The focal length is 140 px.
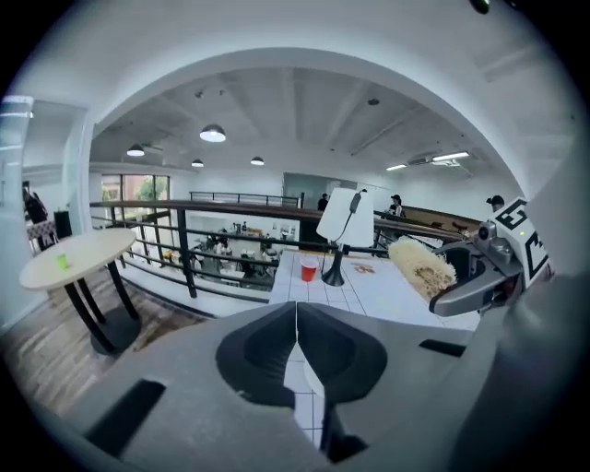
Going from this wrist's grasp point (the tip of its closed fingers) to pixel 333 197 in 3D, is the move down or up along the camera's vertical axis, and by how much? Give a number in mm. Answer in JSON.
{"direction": "up", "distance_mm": 183}

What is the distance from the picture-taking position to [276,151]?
5.62 m

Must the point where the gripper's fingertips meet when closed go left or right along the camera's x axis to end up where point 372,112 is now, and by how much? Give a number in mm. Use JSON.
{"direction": "right", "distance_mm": 2029}

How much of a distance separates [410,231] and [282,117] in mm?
4795

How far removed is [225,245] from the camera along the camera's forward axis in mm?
5897

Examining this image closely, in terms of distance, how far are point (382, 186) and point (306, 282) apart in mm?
7193

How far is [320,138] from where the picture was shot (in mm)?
4921

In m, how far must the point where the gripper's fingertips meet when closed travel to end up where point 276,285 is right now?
0.43

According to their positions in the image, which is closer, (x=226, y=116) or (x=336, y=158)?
(x=226, y=116)

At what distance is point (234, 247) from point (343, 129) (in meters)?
6.72

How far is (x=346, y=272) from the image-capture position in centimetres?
65.2

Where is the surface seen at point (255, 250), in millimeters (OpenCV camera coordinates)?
(-1934, 768, 6527)

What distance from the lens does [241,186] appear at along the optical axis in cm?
630.0

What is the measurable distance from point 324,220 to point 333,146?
631.6cm

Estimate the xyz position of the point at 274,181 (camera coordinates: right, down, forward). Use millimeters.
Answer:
(-1012, -2477, 6194)

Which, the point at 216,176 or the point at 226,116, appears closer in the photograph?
the point at 226,116

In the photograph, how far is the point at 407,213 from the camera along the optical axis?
5.52 meters

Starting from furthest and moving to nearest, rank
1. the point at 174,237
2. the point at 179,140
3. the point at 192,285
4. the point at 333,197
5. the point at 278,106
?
the point at 174,237 → the point at 179,140 → the point at 278,106 → the point at 192,285 → the point at 333,197

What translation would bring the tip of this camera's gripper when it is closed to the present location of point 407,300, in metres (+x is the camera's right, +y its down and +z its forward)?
(0.442, 0.218, 0.336)

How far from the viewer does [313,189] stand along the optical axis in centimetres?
637.4

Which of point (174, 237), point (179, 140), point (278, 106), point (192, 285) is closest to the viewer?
point (192, 285)

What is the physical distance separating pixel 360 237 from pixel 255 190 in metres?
6.67

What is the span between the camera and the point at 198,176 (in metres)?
6.04

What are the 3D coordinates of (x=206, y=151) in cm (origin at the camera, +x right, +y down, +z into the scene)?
(-419.2, -390.3, 534.4)

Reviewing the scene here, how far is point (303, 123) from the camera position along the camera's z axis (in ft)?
13.03

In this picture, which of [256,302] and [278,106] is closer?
[256,302]

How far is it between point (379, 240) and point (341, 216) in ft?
9.01
